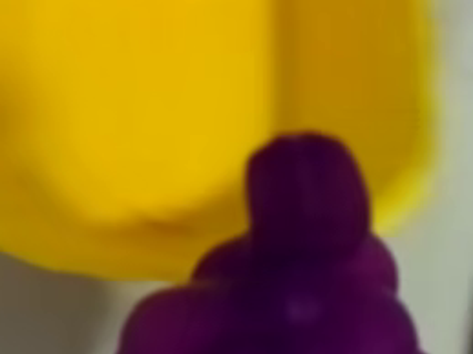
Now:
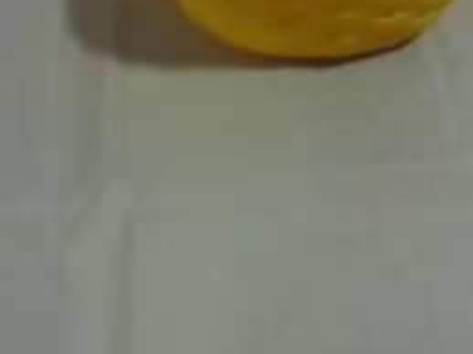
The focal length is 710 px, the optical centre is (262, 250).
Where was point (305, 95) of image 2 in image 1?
[122, 289]
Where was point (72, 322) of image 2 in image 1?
out of view
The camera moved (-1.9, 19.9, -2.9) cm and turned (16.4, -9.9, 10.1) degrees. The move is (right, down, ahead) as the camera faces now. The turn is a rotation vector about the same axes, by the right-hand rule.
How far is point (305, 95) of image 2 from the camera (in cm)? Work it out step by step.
Match in image 1: (122, 289)
Lens distortion: small
With the camera's turn undone = (122, 289) rotated by (-16.4, 9.9, -10.1) degrees = (270, 513)
Shift in y = 513 - 95 = 418 px
Pixels from centre = 513 - 250 = 263 px
Depth = (focal length × move down - pixels from centre × move ahead) / shift = (710 × 19.9 - 263 × (-2.9)) / 418 = (14129 - (-762.7)) / 418 = 14891.7 / 418 = 35.6 cm
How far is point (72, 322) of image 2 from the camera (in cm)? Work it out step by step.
Match in image 1: out of view, so can't triangulate
Depth ≈ 31.7 cm
